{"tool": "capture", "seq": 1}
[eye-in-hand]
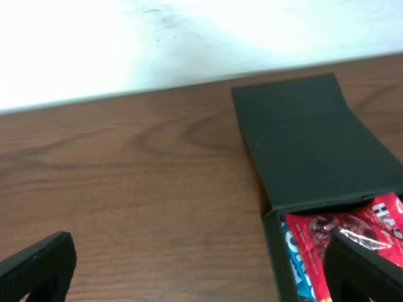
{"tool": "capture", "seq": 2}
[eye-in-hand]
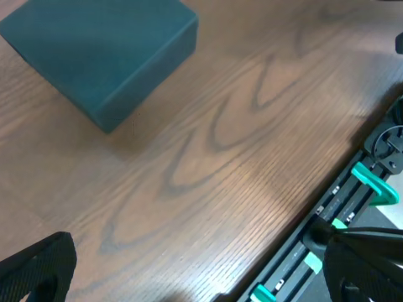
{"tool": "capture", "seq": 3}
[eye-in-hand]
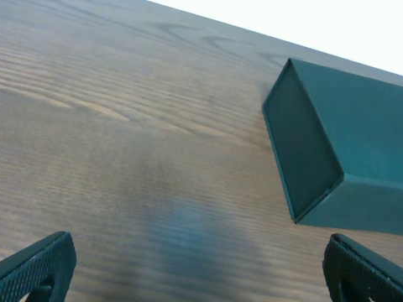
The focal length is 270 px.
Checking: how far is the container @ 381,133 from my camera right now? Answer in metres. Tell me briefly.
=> Roughly 0.275 meters.
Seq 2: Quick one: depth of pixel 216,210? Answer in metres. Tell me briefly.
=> Depth: 0.399 meters.
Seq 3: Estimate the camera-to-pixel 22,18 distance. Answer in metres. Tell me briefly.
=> It's roughly 0.380 meters from the lens.
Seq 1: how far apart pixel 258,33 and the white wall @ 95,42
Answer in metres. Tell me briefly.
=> Somewhere around 0.270 meters.
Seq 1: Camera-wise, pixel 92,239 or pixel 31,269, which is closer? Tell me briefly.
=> It's pixel 31,269.
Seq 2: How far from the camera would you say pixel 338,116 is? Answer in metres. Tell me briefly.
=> Around 0.457 meters.
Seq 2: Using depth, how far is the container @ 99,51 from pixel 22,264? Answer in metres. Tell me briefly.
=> It comes to 0.334 meters.
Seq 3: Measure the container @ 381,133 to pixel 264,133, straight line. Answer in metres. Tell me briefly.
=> I get 0.129 meters.
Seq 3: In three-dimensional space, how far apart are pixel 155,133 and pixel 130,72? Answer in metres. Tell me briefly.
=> ~0.114 meters
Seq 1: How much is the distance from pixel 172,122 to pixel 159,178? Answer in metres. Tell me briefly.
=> About 0.103 meters.
